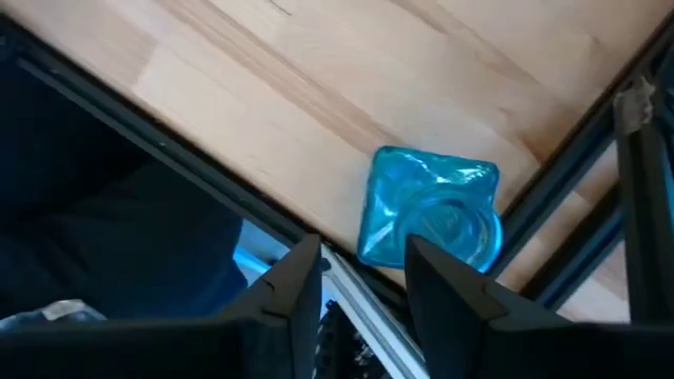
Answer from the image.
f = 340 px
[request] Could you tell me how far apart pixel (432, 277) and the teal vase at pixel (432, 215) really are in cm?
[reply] 7.9 cm
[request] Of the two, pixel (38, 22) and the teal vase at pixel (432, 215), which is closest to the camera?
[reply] the teal vase at pixel (432, 215)
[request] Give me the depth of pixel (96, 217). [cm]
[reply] 39.7 cm
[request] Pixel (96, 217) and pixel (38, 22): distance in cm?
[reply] 21.2 cm
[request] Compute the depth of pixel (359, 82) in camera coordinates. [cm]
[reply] 25.9 cm
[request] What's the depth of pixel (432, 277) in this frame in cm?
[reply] 8.9 cm
